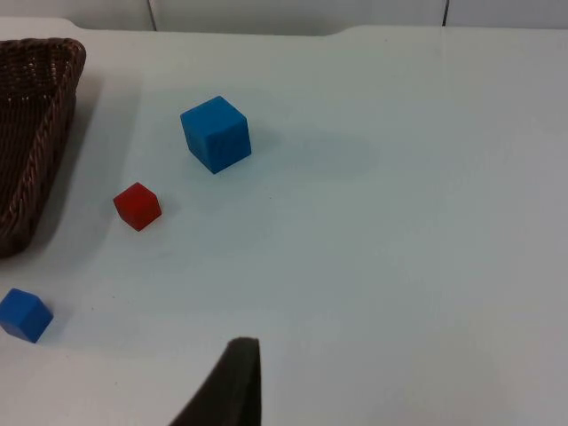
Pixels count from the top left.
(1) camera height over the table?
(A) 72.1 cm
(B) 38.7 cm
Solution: (B) 38.7 cm
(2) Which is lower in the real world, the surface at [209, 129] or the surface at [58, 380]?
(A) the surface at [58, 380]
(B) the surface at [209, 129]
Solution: (A) the surface at [58, 380]
